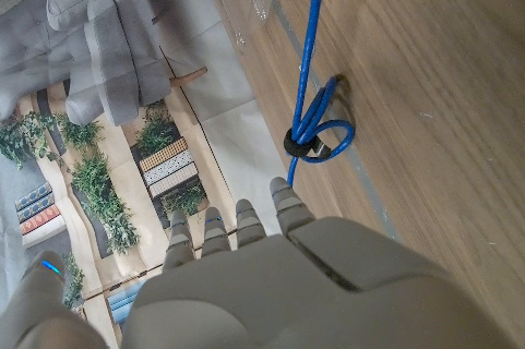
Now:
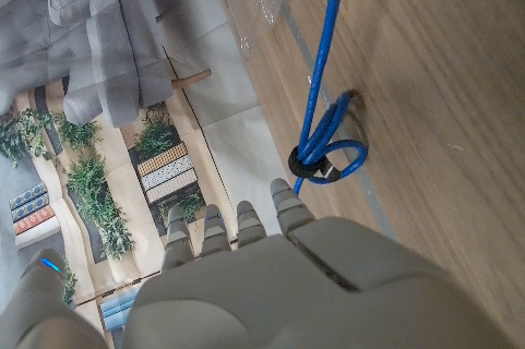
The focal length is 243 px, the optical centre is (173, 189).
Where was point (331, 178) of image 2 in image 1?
[323, 156]
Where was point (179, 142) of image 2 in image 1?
[179, 137]
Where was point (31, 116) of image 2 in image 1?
[34, 118]
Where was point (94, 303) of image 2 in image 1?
[101, 297]
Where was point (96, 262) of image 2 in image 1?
[102, 257]
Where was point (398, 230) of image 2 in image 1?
[385, 200]
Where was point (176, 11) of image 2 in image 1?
[171, 12]
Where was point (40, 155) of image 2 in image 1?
[45, 156]
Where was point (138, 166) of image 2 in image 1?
[140, 162]
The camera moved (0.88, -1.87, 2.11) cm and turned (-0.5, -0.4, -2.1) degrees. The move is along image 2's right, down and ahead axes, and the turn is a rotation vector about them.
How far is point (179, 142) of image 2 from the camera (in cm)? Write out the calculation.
Same point in image 1: (179, 137)
Lens distortion: small
With the camera's turn undone = (179, 137) rotated by (0.5, 0.4, 2.1) degrees = (183, 135)
Parallax in y = 135 - 142 = -7 px, too small to triangulate
Depth by eye ≈ 58.2 cm
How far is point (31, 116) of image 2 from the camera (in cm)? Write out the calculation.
Same point in image 1: (34, 118)
Lens distortion: small, but non-square pixels can throw off triangulation
Depth by eye ≈ 66.1 cm
